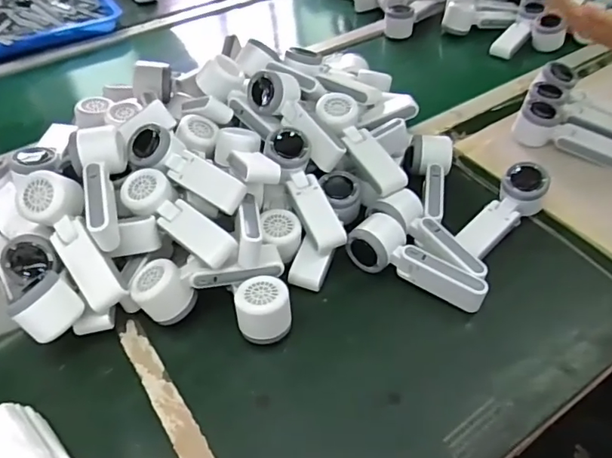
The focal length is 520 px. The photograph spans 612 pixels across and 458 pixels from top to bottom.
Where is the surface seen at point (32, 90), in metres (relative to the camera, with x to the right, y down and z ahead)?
(-0.601, -0.306, 1.135)

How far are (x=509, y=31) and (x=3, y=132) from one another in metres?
1.087

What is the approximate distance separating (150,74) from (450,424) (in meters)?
0.617

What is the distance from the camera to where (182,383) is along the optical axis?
0.540m

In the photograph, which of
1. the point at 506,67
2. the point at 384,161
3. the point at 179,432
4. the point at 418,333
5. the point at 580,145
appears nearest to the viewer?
the point at 179,432

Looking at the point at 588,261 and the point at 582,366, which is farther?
the point at 588,261

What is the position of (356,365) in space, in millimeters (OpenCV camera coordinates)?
(54, 145, 549)

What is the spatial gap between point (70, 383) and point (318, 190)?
0.350 metres

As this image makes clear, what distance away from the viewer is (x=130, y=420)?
512 mm

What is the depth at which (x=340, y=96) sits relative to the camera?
69.9cm

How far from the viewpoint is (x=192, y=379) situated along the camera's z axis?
543mm

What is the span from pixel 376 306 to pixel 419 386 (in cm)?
10.9

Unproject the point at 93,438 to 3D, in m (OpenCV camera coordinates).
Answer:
(-0.206, 0.202, 0.500)

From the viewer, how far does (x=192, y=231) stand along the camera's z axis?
572 millimetres

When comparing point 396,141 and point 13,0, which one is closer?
point 396,141

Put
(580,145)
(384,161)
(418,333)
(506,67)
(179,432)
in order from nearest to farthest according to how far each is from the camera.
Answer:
(179,432), (418,333), (384,161), (580,145), (506,67)

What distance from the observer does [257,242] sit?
1.794ft

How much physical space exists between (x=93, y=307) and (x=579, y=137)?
0.695 metres

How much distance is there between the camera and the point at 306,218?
621 mm

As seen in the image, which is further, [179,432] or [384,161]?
[384,161]

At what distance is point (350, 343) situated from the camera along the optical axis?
0.570 meters

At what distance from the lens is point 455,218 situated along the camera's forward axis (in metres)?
0.678

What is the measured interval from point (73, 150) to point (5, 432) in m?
0.305
